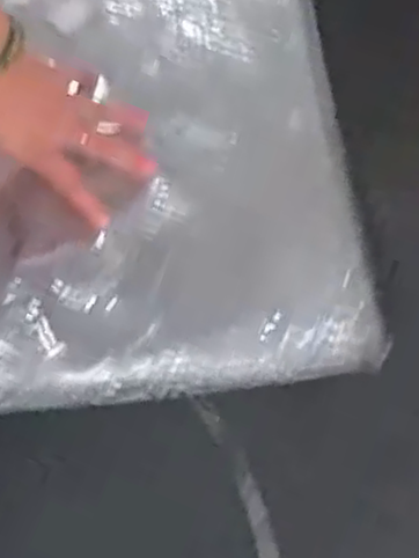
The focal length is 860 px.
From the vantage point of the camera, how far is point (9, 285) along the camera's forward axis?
606 mm

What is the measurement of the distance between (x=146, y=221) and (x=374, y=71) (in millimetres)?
240

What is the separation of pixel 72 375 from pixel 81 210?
0.12m

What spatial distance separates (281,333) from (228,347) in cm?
3.9

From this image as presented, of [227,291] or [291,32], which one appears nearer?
[227,291]

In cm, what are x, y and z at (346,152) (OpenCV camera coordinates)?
(10.9, -10.2, 68.7)

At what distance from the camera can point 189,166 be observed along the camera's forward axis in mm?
667

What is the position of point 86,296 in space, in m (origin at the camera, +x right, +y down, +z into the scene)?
(-0.088, 0.012, 0.613)

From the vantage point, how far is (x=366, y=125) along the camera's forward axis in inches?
27.68

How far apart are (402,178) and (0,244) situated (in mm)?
317

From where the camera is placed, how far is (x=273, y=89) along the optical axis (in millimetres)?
691

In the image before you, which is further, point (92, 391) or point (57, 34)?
point (57, 34)

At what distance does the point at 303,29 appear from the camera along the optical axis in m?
0.70

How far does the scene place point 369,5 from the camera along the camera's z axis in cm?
73.1

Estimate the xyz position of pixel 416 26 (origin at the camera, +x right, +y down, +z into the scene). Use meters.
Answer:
(0.175, -0.215, 0.727)

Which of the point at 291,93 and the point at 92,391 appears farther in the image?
the point at 291,93

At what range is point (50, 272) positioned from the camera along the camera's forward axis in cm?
61.6

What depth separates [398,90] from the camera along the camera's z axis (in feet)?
2.35

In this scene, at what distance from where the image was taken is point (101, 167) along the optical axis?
63.8cm

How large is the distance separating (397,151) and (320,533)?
30.8 centimetres

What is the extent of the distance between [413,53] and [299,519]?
1.289 ft
